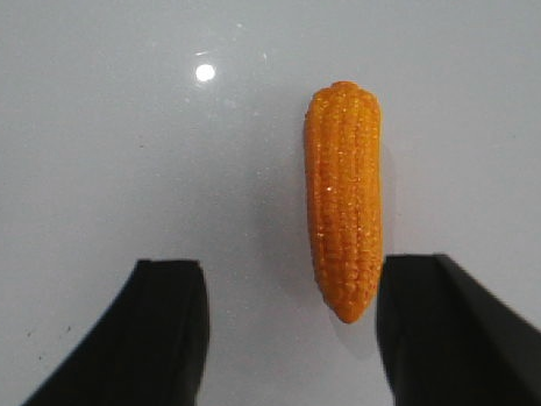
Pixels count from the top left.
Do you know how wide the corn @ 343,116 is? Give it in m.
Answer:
Approximately 0.04 m.
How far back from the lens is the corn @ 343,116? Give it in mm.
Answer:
That's 328 mm.
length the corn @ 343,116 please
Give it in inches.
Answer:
Maybe 5 in.
